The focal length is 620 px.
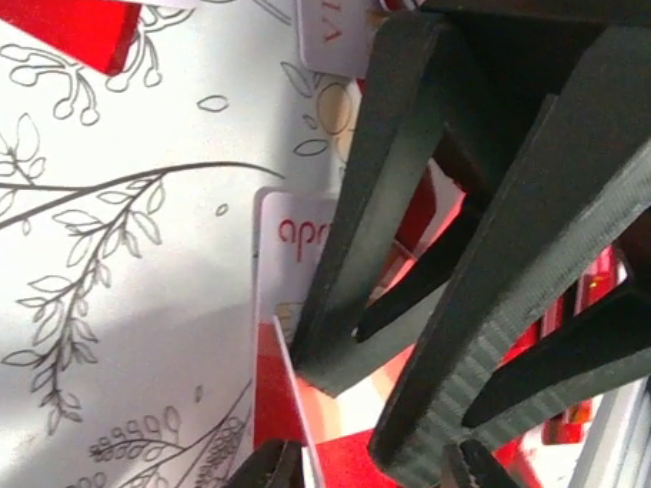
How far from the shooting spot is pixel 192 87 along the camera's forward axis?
113 mm

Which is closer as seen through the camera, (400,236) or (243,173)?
(243,173)

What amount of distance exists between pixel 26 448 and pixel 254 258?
0.05 m

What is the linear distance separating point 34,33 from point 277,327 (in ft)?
0.22

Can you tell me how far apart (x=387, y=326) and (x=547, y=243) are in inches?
2.27

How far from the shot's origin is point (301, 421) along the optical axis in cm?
12.9

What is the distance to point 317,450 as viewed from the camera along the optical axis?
0.14 meters

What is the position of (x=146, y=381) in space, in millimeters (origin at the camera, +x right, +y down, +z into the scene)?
(-30, 23, 106)

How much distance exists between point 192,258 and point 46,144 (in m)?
0.03

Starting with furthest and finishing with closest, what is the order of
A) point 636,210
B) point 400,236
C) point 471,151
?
point 400,236, point 471,151, point 636,210

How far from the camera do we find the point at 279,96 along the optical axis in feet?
0.42

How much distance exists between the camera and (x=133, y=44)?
0.10m

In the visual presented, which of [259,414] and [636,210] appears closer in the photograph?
[636,210]

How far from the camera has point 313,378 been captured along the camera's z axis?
130mm

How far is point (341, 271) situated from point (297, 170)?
25 millimetres

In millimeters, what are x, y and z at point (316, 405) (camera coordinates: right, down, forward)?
(-2, 36, 136)

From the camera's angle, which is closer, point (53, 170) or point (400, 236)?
point (53, 170)

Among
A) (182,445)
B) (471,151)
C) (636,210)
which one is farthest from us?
(471,151)

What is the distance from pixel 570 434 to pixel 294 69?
0.604 feet

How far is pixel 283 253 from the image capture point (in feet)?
0.42

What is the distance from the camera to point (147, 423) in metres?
0.11

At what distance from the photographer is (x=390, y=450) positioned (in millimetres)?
99

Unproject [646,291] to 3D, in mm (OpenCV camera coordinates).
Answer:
(61, 9, 114)
